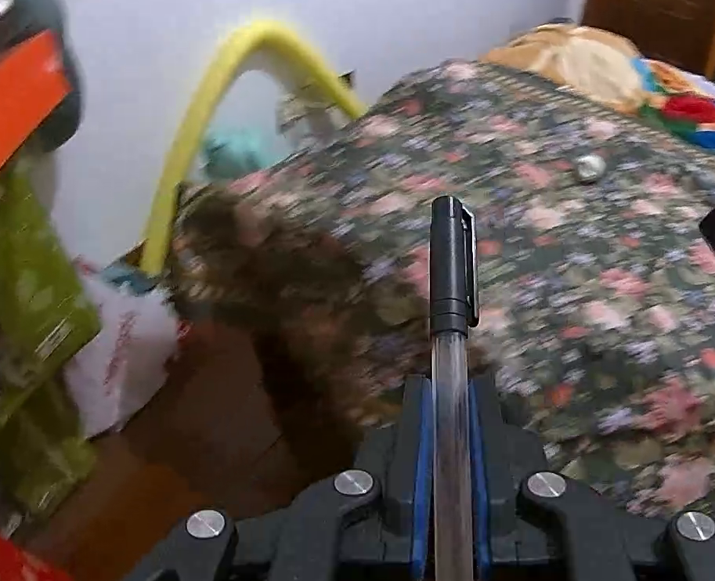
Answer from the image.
Identify whichever of the yellow tube arch at <205, 94> and the bright quilt at <711, 110> lies farther from the camera.
Answer: yellow tube arch
Identify whichever of the black cap at <456, 322> and the floral bedspread at <648, 330> lies farther from the camera.
Answer: floral bedspread
Identify whichever of the spot at pixel <427, 418> and the small crumpled silver ball at <587, 167> lies farther from the camera.
Answer: small crumpled silver ball at <587, 167>
